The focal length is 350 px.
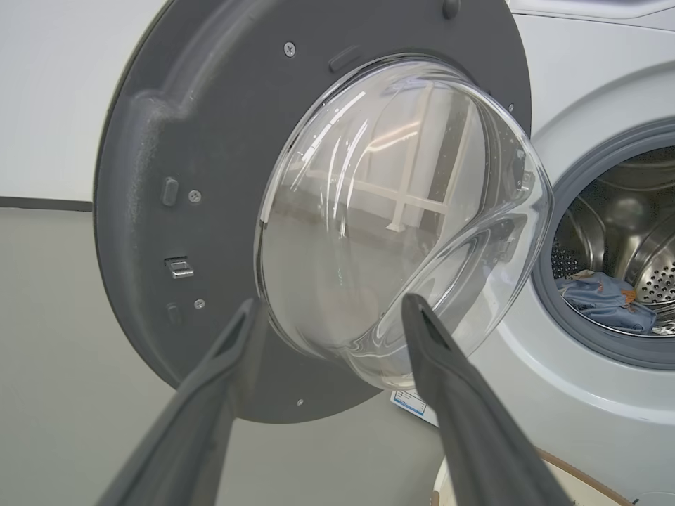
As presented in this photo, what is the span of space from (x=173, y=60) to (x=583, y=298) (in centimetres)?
65.0

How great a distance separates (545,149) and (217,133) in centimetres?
42.4

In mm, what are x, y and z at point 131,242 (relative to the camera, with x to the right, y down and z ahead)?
(-110, -5, 183)

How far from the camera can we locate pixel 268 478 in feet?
1.751

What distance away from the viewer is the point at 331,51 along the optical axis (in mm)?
190

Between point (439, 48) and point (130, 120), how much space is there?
0.636 feet

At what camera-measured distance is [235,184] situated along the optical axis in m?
0.198

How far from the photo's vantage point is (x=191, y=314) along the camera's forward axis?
0.708ft

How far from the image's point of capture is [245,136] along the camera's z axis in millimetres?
190

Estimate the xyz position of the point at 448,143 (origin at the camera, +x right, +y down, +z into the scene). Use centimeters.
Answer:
(7.8, -7.7, 23.8)

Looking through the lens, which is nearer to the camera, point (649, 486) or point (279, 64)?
point (279, 64)

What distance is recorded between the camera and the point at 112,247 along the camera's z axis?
18.5cm

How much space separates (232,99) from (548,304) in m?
0.502

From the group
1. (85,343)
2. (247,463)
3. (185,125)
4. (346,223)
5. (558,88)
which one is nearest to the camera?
(185,125)

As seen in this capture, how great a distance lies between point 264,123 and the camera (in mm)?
192

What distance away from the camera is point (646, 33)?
34.3cm

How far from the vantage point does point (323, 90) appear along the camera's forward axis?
0.642ft

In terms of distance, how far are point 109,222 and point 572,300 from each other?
0.646 m

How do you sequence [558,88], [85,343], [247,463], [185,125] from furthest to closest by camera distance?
[85,343] > [247,463] > [558,88] > [185,125]

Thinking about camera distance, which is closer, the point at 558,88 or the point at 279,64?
the point at 279,64

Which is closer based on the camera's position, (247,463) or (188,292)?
(188,292)

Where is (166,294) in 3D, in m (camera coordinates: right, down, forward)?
(-0.101, 0.025, 0.204)

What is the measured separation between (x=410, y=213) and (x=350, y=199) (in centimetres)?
4.8
